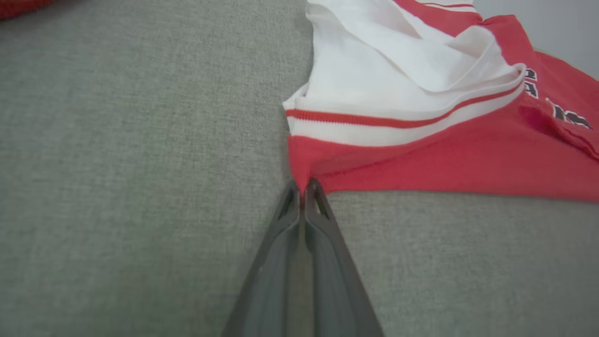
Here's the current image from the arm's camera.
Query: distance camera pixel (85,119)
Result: 3.4 in
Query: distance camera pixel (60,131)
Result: 3.2 in
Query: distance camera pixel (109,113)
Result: 3.5 in
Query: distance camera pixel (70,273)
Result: 2.7 in
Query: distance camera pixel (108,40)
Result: 4.1 in
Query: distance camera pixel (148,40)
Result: 4.4 in
